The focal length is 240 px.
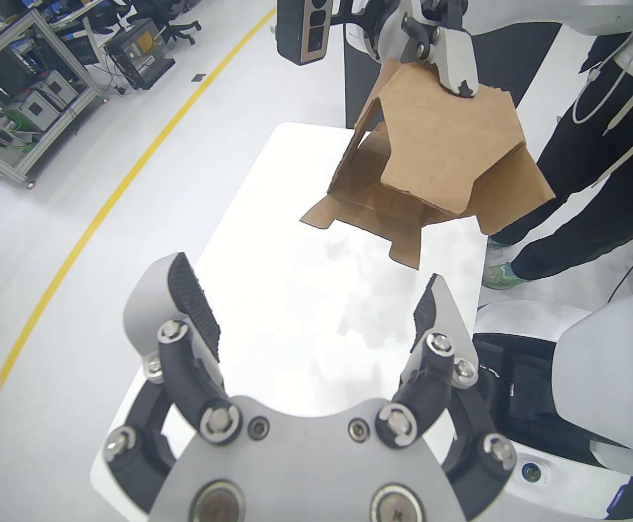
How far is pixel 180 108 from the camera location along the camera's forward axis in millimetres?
1942

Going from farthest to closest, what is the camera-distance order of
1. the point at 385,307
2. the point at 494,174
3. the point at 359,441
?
1. the point at 385,307
2. the point at 494,174
3. the point at 359,441

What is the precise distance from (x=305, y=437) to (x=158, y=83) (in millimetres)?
3150

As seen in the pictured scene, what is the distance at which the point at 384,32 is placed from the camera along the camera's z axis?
7.91 inches

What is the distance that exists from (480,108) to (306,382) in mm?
444

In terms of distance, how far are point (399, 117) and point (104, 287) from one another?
182.0 cm

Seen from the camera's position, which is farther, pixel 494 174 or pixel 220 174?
pixel 220 174

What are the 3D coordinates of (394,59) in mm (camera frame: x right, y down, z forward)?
(73, -174, 191)

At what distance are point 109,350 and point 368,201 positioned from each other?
1642mm

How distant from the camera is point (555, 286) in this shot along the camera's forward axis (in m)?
1.04

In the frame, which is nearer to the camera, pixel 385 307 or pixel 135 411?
pixel 135 411

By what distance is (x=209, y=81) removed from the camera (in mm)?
2039

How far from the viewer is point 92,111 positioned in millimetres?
2193

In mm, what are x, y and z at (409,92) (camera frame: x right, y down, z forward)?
(60, -102, 136)

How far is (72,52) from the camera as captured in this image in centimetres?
192.5

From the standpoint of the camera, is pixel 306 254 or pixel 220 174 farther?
pixel 220 174

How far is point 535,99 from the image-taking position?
1.47 metres

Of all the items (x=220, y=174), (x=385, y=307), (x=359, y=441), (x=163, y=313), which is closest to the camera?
(x=359, y=441)

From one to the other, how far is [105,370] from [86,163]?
1756 millimetres

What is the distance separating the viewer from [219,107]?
6.125 feet

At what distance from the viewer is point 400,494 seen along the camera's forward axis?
0.05 meters

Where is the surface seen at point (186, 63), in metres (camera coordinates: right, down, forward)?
(-1.239, -2.024, 2.253)

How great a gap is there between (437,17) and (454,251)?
0.41 metres
